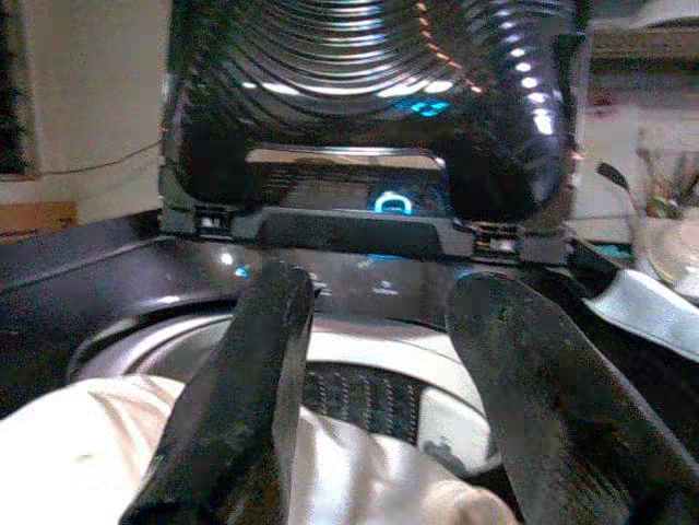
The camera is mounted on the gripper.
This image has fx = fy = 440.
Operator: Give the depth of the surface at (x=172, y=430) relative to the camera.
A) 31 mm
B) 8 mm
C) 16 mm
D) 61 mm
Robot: D)
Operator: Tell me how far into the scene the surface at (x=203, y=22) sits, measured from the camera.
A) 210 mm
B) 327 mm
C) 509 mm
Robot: C)
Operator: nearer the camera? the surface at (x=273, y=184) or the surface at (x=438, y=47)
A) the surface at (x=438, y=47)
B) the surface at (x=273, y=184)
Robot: A)
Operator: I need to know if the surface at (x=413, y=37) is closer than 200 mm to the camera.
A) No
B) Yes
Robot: A)
